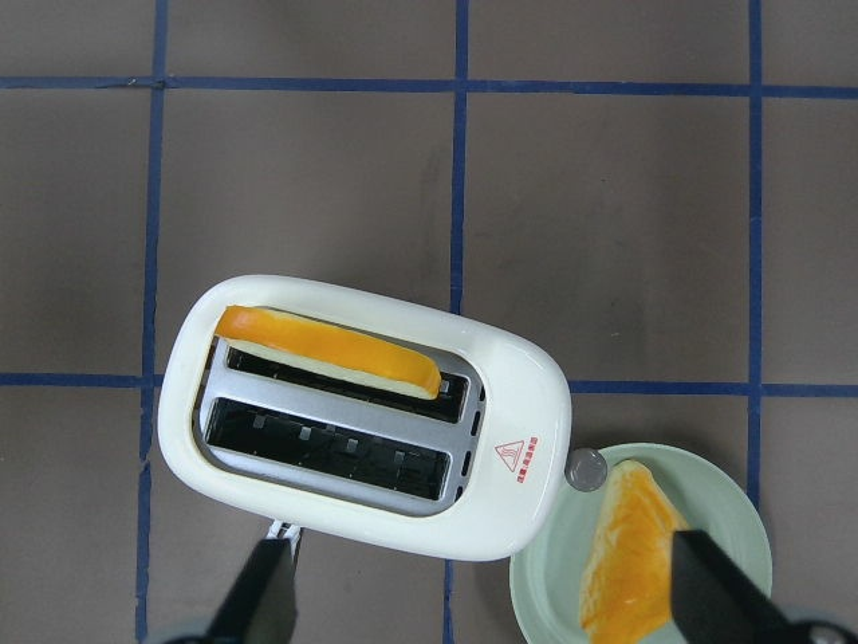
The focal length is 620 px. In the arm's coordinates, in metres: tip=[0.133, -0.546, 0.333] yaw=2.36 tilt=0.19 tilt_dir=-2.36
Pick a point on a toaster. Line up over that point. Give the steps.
Toaster: pixel (453, 475)
Going straight down, the gripper lands at: (455, 454)
Offset right in the picture ≈ -0.001 m
Offset up in the picture ≈ -0.011 m
Picture right, in the arm's axes = (cos(yaw), sin(yaw)) = (cos(2.36), sin(2.36)) = (-0.710, 0.704)
Picture up, in the arm's axes = (-sin(yaw), cos(yaw)) = (-0.704, -0.710)
Move = offset right × picture right + offset up × picture up = -0.001 × (-0.710, 0.704) + (-0.011) × (-0.704, -0.710) = (0.008, 0.007) m
New position = tip + move = (0.133, -0.546) + (0.008, 0.007) = (0.141, -0.539) m
Length of the move = √(0.008² + 0.007²) = 0.011 m
Lined up to begin with (within 0.02 m)? 0.011 < 0.02, so yes
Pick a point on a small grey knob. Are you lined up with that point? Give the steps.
Small grey knob: pixel (585, 472)
Going straight down, the gripper lands at: (455, 454)
Offset right in the picture ≈ 0.073 m
Offset up in the picture ≈ -0.014 m
Picture right, in the arm's axes = (cos(yaw), sin(yaw)) = (cos(2.36), sin(2.36)) = (-0.710, 0.704)
Picture up, in the arm's axes = (-sin(yaw), cos(yaw)) = (-0.704, -0.710)
Move = offset right × picture right + offset up × picture up = 0.073 × (-0.710, 0.704) + (-0.014) × (-0.704, -0.710) = (-0.042, 0.061) m
New position = tip + move = (0.133, -0.546) + (-0.042, 0.061) = (0.091, -0.485) m
Length of the move = √((-0.042)² + 0.061²) = 0.074 m
Lined up (within 0.02 m)? 0.074 ≥ 0.02, so no
